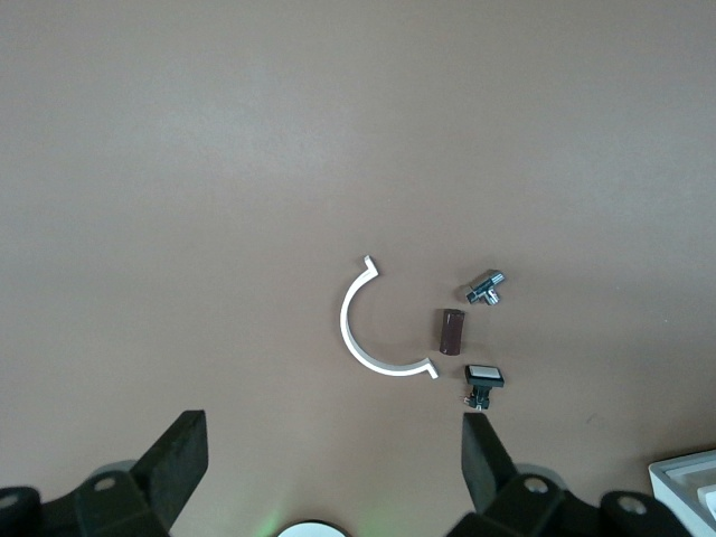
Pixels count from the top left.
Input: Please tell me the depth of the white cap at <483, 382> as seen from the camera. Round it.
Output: 61cm.
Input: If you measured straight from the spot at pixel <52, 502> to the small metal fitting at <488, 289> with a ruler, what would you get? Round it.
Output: 55cm.
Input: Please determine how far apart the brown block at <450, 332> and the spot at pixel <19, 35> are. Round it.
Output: 72cm.
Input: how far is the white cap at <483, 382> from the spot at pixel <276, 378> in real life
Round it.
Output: 31cm.
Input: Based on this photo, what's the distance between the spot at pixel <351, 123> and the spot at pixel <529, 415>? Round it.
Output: 50cm.
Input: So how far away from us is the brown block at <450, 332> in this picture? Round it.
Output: 60cm.
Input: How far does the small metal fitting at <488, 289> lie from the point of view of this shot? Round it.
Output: 60cm.
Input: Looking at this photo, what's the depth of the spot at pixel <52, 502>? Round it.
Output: 11cm.
